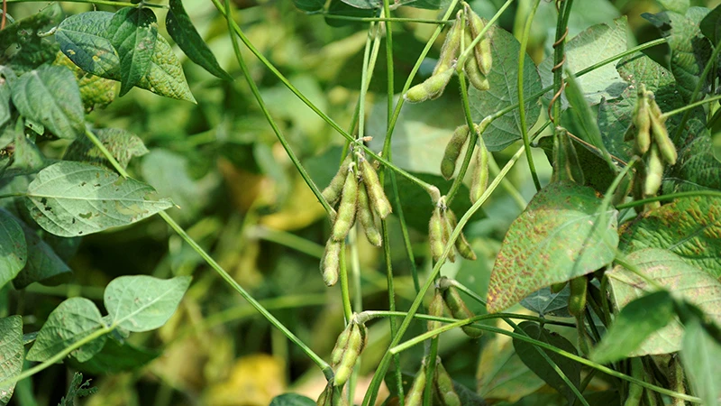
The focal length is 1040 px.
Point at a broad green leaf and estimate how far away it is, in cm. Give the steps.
Location: (88, 198)
Edges: (27, 197), (171, 204)
Apparent size = √((171 - 27)² + (204 - 197)²) = 144 px
True size ≈ 8.7 cm
Distance = focal length · true size / apparent size = 1040 · 8.7 / 144 = 62.8 cm
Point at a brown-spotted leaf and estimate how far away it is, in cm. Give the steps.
Location: (552, 244)
Edges: (488, 296), (600, 204)
Apparent size = √((600 - 488)² + (296 - 204)²) = 145 px
True size ≈ 7.7 cm
Distance = focal length · true size / apparent size = 1040 · 7.7 / 145 = 55.2 cm
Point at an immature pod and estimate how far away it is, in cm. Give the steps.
Location: (346, 207)
Edges: (339, 240), (352, 165)
Apparent size = √((352 - 339)² + (240 - 165)²) = 76 px
True size ≈ 4.4 cm
Distance = focal length · true size / apparent size = 1040 · 4.4 / 76 = 60.2 cm
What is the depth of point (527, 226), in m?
0.559
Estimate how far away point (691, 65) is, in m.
0.603
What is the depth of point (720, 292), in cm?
54.3
